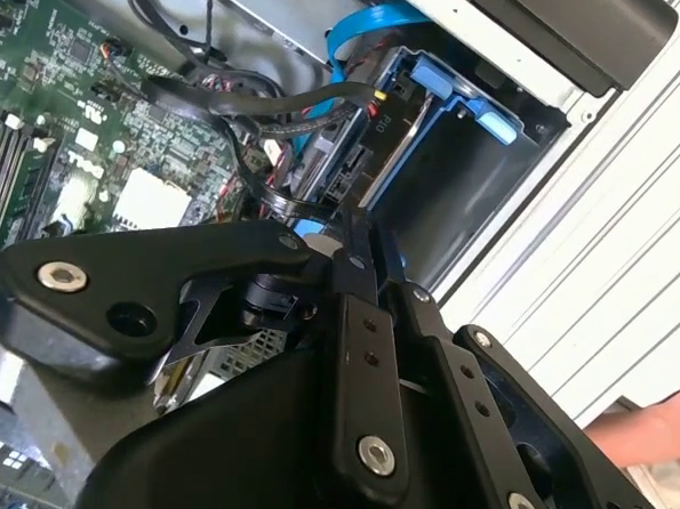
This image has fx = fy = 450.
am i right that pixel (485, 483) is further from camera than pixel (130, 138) No.
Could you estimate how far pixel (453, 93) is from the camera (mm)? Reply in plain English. I'd say 189 millimetres.
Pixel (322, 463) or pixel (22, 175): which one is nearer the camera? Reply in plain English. Going with pixel (322, 463).
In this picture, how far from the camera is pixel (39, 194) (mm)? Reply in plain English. Maybe 339 millimetres.
